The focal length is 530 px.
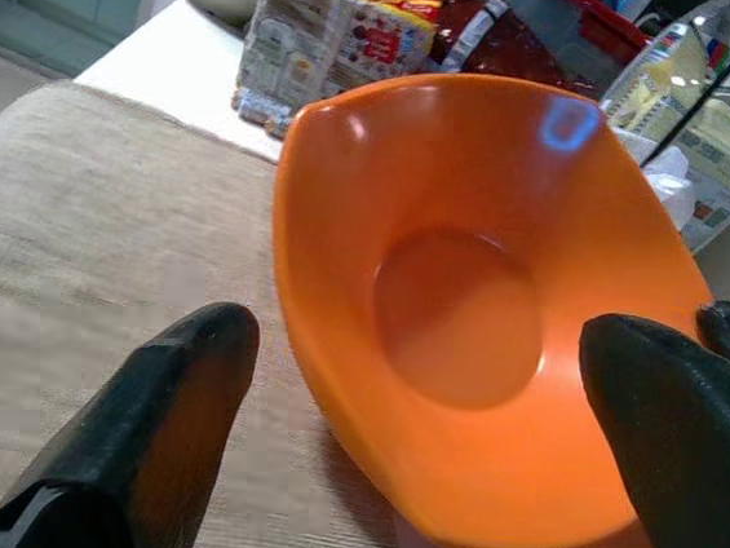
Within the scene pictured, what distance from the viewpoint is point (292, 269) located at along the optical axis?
167mm

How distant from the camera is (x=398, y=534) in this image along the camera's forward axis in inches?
6.72

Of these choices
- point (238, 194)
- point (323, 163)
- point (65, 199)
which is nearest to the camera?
point (323, 163)

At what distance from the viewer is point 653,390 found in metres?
0.077

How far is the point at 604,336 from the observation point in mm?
93

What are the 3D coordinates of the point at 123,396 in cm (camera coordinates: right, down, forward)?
(-3.1, 1.6, 6.6)

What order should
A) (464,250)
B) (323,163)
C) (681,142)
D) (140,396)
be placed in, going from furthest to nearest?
(681,142) > (464,250) > (323,163) > (140,396)

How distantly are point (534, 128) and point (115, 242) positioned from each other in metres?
0.197

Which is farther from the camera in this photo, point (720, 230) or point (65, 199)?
point (720, 230)

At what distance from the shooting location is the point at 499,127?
0.246m

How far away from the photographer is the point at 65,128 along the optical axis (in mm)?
274

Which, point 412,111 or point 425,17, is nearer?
point 412,111

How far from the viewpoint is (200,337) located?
8.0cm

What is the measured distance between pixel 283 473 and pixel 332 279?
0.238 feet

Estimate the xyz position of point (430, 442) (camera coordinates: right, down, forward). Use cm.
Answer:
(2.5, 6.4, 19.7)

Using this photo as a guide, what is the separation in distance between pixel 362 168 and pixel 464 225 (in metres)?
0.073

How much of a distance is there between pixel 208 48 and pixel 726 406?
55.3cm

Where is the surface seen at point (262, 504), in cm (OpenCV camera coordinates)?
(-3.1, 7.0, 15.6)

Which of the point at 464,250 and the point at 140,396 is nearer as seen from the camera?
the point at 140,396

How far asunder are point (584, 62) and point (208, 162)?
421mm

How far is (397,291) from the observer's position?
24.1cm

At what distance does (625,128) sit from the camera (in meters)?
0.439

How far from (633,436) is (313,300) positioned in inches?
4.45
